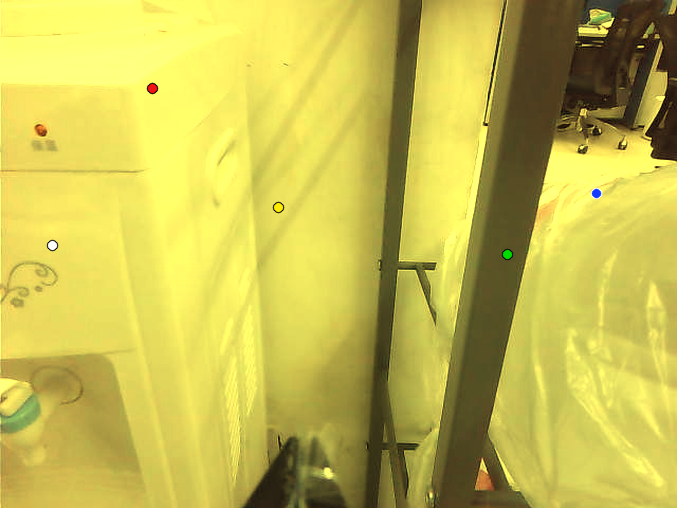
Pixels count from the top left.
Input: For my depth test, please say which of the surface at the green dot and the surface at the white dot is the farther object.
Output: The surface at the white dot
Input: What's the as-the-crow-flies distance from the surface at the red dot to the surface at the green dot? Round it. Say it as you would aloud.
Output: Seven inches
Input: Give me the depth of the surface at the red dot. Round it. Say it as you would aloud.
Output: Nine inches
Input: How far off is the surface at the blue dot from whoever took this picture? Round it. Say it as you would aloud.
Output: Eleven inches
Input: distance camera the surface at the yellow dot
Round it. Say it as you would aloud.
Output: Twenty-two inches
